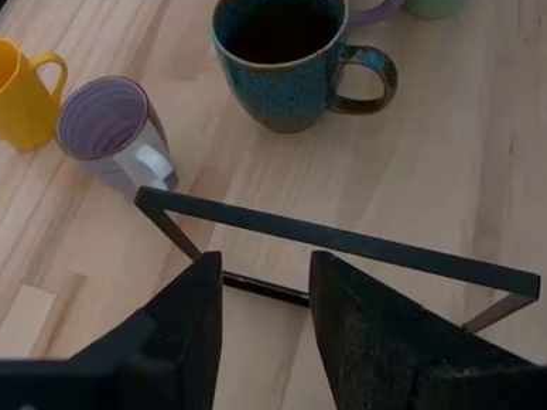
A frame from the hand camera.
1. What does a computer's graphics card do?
It processes and produces the images that a computer shows on its screen.
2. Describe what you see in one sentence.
Several colourful mugs and a black rectangular frame are on a light wooden surface, with dark gripper fingers at the bottom of the view.
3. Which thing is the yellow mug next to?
The yellow mug is next to a purple and white mug.
4. I'd like the distance from the camera to the surface at (115, 178). Say it as you would aloud.
sixteen inches
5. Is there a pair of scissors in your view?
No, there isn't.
6. What's the depth to the surface at (491, 207)? Say it as you would aloud.
sixteen inches
7. In this picture, how far from the camera is the dark teal mug at (286, 47)? Say it as you would aloud.
fifteen inches
8. What distance separates the surface at (434, 68) from the camera? Say it as you would aloud.
seventeen inches
